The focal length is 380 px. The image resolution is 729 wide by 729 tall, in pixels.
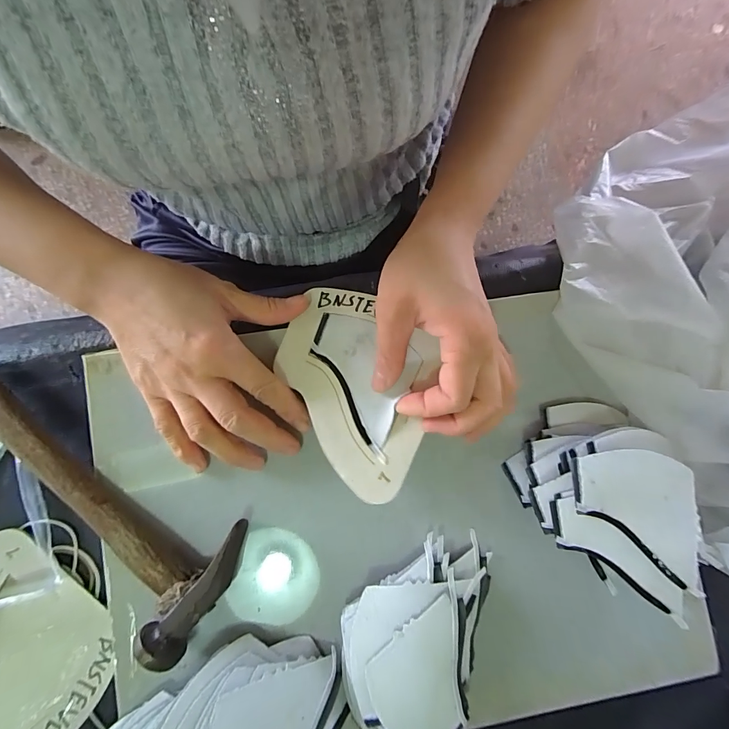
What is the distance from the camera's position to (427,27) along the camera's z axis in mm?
157

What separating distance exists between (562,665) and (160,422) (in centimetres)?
31.6

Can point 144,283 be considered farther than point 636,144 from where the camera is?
No

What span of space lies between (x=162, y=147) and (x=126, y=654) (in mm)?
302

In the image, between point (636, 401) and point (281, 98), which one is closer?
point (281, 98)

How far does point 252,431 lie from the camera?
23.8cm

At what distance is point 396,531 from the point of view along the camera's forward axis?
10.30 inches

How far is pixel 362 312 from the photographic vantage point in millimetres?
275

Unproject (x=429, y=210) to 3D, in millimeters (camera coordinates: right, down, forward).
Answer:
(40, -92, 230)

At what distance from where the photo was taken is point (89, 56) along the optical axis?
5.99 inches

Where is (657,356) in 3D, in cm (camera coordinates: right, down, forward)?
(20.1, -0.5, 25.3)

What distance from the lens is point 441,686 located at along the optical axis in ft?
0.754

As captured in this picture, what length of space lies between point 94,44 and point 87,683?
14.00 inches

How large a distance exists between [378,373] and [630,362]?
6.95 inches

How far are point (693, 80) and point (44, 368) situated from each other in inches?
64.93

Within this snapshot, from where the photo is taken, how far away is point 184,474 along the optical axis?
0.265 m

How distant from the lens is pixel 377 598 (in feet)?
0.786

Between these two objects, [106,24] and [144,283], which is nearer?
[106,24]

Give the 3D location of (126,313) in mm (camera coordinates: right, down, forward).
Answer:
(-139, -29, 234)

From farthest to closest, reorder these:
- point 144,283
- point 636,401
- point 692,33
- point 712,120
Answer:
point 692,33 → point 712,120 → point 636,401 → point 144,283

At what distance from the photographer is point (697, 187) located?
11.45 inches

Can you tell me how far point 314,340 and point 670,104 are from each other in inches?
55.50

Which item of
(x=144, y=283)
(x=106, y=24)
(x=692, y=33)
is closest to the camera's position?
(x=106, y=24)
